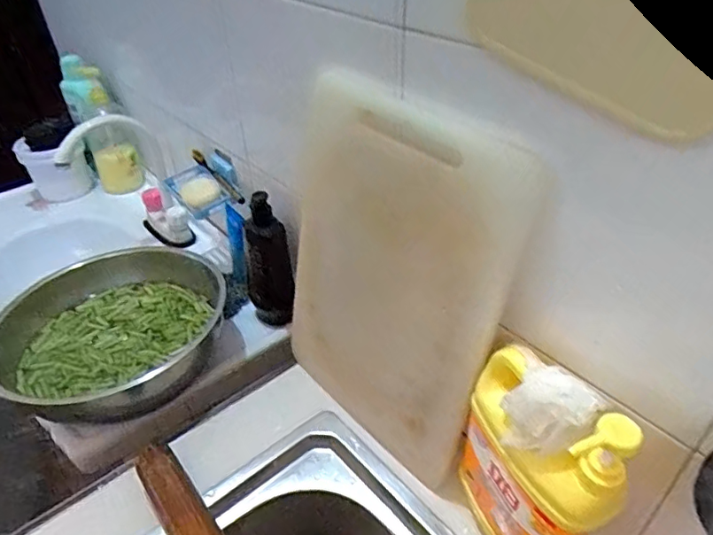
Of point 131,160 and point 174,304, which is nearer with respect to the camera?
point 174,304

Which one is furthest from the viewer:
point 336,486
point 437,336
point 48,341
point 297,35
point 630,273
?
point 297,35

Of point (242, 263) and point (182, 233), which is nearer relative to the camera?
point (242, 263)

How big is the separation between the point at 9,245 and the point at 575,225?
108.3 centimetres

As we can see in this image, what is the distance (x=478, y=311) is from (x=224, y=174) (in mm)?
531

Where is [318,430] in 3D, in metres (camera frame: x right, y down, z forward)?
(-0.048, 0.204, 0.664)

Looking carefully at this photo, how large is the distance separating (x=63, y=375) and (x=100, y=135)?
0.46 m

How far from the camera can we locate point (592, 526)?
42.2 centimetres

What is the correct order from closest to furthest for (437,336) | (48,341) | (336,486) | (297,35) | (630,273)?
(630,273) < (437,336) < (336,486) < (48,341) < (297,35)

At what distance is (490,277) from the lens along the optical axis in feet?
1.52

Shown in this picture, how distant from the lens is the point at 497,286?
1.506 feet

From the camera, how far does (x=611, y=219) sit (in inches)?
16.60

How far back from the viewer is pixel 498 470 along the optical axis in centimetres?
48.3

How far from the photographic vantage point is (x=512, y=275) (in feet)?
1.46

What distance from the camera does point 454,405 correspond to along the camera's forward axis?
53.7 centimetres

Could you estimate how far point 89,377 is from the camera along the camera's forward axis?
28.67 inches

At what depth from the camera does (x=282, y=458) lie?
645 mm

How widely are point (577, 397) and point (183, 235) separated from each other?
2.659 ft

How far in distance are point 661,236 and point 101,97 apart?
2.946ft

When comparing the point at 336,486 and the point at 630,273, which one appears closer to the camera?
the point at 630,273

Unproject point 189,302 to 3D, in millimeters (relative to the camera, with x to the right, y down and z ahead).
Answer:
(-263, 55, 836)

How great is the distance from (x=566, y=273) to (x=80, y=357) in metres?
0.65

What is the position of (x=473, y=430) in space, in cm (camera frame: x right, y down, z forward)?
(11.6, 16.1, 52.5)
